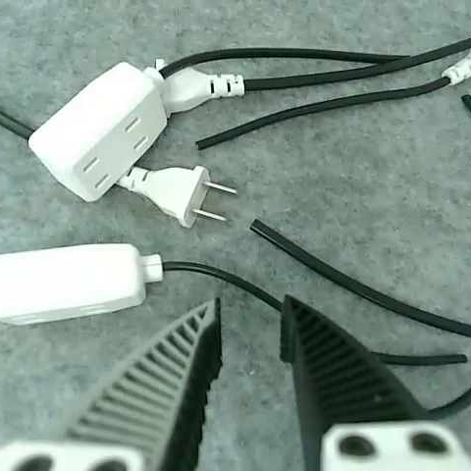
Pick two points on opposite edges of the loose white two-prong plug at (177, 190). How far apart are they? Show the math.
True span ≈ 2.1 cm
Endpoints: (164, 212), (191, 169)
Apparent span = √((191 - 164)² + (212 - 169)²) = 51 px
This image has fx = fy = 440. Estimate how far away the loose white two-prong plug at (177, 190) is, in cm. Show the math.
Depth = focal length · true span / apparent span = 440 · 2.1 / 51 = 18.1 cm
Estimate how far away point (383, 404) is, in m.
0.090
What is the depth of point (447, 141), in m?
0.217
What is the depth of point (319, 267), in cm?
18.7
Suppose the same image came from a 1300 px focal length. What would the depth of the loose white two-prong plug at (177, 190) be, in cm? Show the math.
Depth = focal length · true span / apparent span = 1300 · 2.1 / 51 = 53.5 cm
